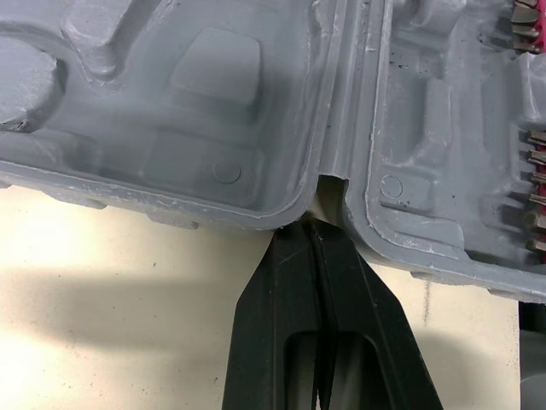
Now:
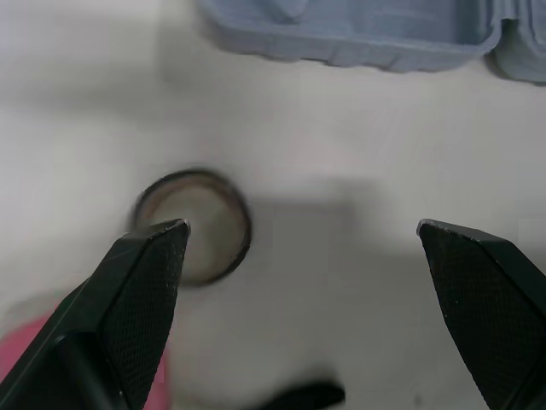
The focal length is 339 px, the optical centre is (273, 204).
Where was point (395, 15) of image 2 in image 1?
[175, 140]
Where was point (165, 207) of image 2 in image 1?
out of view
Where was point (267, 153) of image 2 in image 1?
out of view
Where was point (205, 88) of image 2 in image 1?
out of view
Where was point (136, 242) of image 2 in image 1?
on the gripper
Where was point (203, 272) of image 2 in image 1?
out of view
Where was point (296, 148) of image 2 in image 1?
out of view
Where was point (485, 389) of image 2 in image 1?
on the gripper
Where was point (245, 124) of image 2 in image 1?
out of view
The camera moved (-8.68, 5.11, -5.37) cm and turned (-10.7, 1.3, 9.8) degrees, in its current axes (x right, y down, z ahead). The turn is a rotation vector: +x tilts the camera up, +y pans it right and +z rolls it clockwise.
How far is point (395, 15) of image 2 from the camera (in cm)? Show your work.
Match in image 1: (175, 140)
Lens distortion: small
Corrected for the turn = (175, 140) rotated by (10.7, -1.3, -9.8) degrees = (146, 91)
Shift in x = 146 - 395 = -249 px
Pixels from centre = 146 - 273 = -127 px
Depth = (focal length · move right - pixels from centre · move ahead) / shift = (339 · (-8.68) - (-127) · (-5.37)) / (-249) = (-2942.52 - 681.99) / (-249) = -3624.51 / (-249) = 14.6 cm
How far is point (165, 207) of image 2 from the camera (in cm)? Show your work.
Match in image 1: out of view, so can't triangulate
Depth ≈ 12.0 cm
